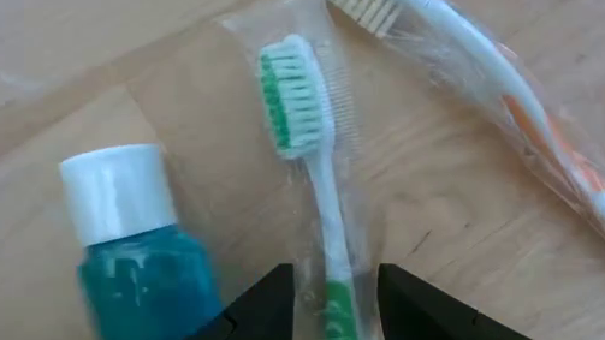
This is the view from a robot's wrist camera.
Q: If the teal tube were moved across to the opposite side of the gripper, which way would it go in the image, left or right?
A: right
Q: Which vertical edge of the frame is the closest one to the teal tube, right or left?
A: left
